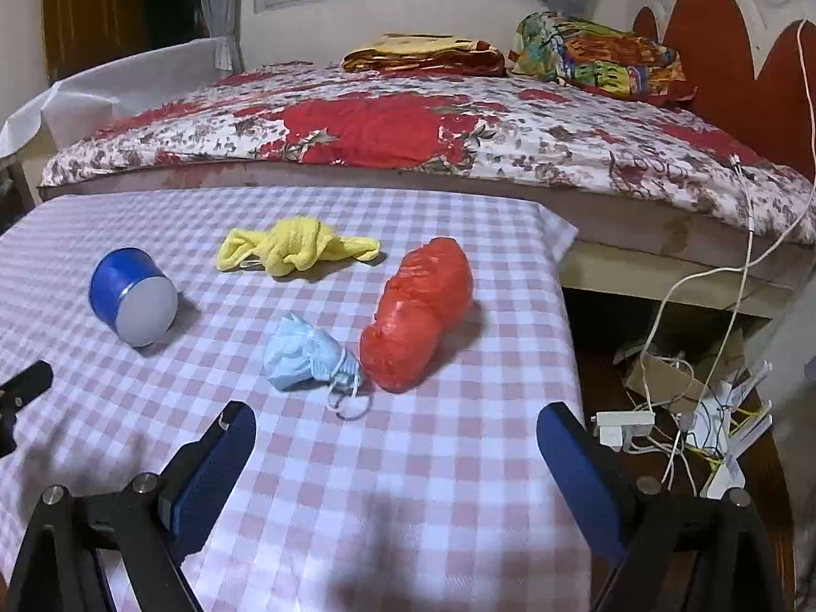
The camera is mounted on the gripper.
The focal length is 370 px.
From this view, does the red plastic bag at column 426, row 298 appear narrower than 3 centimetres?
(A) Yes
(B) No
B

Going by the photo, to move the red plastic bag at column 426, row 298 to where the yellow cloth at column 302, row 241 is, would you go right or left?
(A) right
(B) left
B

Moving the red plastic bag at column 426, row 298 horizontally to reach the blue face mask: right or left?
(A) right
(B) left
B

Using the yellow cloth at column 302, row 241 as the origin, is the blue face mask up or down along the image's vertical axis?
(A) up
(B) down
B

